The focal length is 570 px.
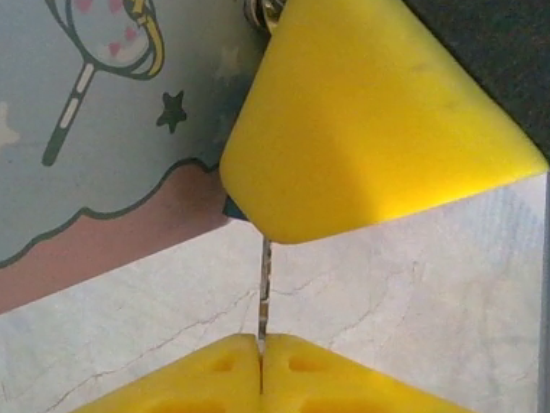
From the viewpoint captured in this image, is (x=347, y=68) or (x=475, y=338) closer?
(x=347, y=68)

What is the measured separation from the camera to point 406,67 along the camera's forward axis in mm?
60

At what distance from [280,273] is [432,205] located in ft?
0.57

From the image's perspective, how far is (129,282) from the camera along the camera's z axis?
19.0cm

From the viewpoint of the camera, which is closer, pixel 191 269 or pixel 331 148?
pixel 331 148

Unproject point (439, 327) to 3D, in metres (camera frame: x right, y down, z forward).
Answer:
(0.082, 0.060, 0.293)

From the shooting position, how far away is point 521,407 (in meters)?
0.30

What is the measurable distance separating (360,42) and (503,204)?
40.0cm

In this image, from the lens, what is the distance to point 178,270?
20.5cm

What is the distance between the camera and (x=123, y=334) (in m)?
0.18

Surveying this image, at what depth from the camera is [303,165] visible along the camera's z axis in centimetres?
7.2

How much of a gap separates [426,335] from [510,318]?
3.60 inches

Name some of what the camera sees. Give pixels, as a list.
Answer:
- key (263, 290)
- padlock (233, 205)

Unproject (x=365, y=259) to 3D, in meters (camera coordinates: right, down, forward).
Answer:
(0.044, 0.025, 0.281)

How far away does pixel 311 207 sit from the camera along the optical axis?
0.07 m

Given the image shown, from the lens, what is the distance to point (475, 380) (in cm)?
29.0

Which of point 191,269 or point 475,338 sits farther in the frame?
point 475,338

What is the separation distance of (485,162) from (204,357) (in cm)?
4.8
